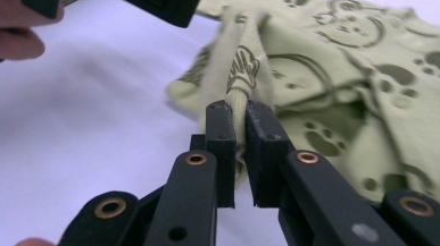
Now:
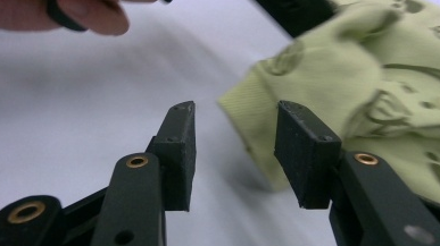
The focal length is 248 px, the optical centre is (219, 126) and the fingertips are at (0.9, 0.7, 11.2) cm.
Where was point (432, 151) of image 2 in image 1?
[310, 121]
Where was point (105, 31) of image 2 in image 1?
[18, 56]
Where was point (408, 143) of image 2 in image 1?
[291, 119]
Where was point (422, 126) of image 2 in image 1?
[288, 104]
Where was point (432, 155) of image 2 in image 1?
[310, 124]
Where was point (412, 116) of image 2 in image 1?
[277, 98]
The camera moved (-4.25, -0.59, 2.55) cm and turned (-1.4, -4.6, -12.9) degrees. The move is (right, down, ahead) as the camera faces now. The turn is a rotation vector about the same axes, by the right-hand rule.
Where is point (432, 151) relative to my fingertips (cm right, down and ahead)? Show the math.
Match in image 1: (310, 121)
Lens distortion: small
Corrected for the turn = (310, 121) rotated by (1.4, 4.6, 12.9) degrees = (333, 138)
Disparity in x = 333 − 432 = -99 px
Pixels from centre = 333 − 219 = 114 px
Depth = (focal length × move right − pixels from centre × move ahead) ÷ disparity = (248 × (-4.25) − 114 × 2.55) ÷ (-99) = (-1054 − 290.7) ÷ (-99) = -1344.7 ÷ (-99) = 13.6 cm
Right of the camera ≈ 11.9 cm
Down from the camera ≈ 1.4 cm
From the fingertips = (right, down, depth) − fingertips = (11.9, 1.4, 13.6) − (0.9, 0.7, 11.2) = (11.0, 0.7, 2.4) cm
If I closed now, would that point be between the fingertips? no
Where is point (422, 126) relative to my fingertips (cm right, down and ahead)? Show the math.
Match in image 1: (288, 104)
Lens distortion: small
Corrected for the turn = (288, 104) rotated by (1.4, 4.6, 12.9) degrees = (314, 116)
Disparity in x = 314 − 422 = -108 px
Pixels from centre = 314 − 219 = 95 px
Depth = (focal length × move right − pixels from centre × move ahead) ÷ disparity = (248 × (-4.25) − 95 × 2.55) ÷ (-108) = (-1054 − 242.25) ÷ (-108) = -1296.25 ÷ (-108) = 12.0 cm
Right of the camera ≈ 10.0 cm
Down from the camera ≈ 0.0 cm
From the fingertips = (right, down, depth) − fingertips = (10.0, 0.0, 12.0) − (0.9, 0.7, 11.2) = (9.1, -0.7, 0.8) cm
If I closed now, would that point be between the fingertips? no
